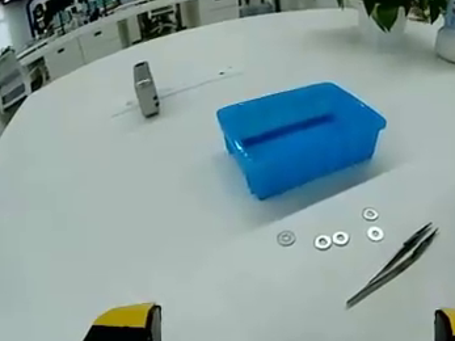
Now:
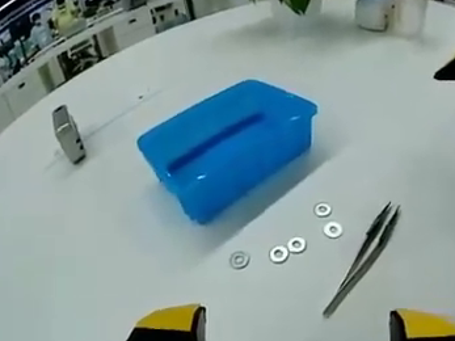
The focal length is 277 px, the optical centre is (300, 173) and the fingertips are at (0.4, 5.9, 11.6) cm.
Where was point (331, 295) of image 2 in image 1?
[358, 289]
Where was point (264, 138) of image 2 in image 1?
[332, 138]
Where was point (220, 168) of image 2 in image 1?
[289, 155]
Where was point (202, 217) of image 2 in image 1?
[263, 193]
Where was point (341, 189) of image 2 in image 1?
[392, 201]
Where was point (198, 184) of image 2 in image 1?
[266, 164]
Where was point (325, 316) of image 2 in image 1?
[348, 306]
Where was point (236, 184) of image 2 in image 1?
[300, 172]
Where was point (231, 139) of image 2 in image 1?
[303, 132]
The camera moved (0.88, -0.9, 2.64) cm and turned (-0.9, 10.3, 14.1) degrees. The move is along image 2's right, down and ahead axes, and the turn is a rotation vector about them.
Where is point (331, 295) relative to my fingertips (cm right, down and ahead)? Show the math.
Same point in image 1: (358, 289)
Lens distortion: large, but it mostly cancels out here
Without the rotation = (358, 289) rotated by (0.9, -10.3, -14.1) degrees = (333, 270)
Parallax in y = 270 - 295 = -25 px
Pixels from centre = 270 - 173 = 97 px
Depth = (focal length * move down - pixels from centre * move ahead) / parallax = (277 * (-0.9) - 97 * 2.64) / (-25) = (-249.3 - 256.08) / (-25) = -505.38 / (-25) = 20.2 cm
Right of the camera ≈ 2.5 cm
Down from the camera ≈ 9.5 cm
From the fingertips = (right, down, depth) - fingertips = (2.5, 9.5, 20.2) - (0.4, 5.9, 11.6) = (2.1, 3.6, 8.6) cm
Between the fingers? no
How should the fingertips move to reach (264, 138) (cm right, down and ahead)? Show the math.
Same point in image 1: (332, 138)
Lens distortion: too large to triangulate
Estimated depth ≈ 25.0 cm
Right of the camera = (x - centre x) * depth / focal length = (264 - 300) * 25.0 / 277 = -3.2 cm
Down from the camera = (y - centre y) * depth / focal length = (138 - 173) * 25.0 / 277 = -3.2 cm
From the fingertips = (right, down, depth) - fingertips = (-3.2, -3.2, 25.0) - (0.4, 5.9, 11.6) = (-3.6, -9.1, 13.4) cm
Between the fingers? no
